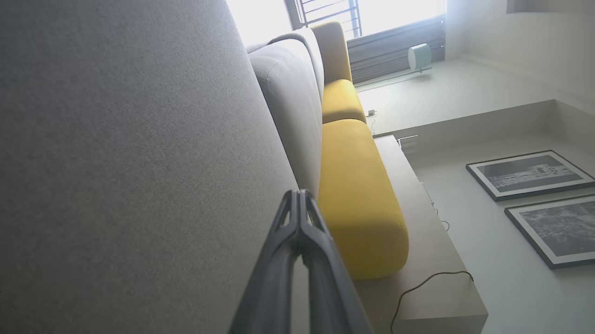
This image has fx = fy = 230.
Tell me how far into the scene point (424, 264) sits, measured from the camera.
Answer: 925 mm
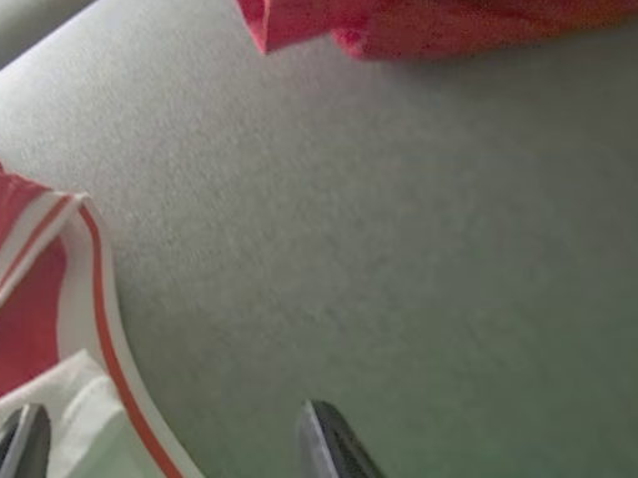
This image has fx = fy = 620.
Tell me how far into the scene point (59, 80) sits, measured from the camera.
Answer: 307 mm
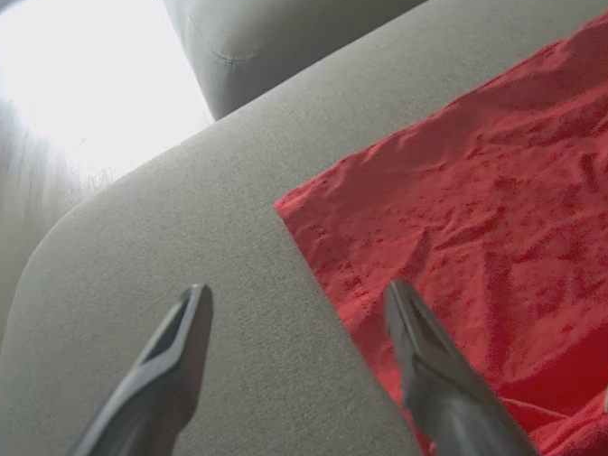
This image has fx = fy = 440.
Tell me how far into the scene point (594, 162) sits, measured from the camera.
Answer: 205 mm
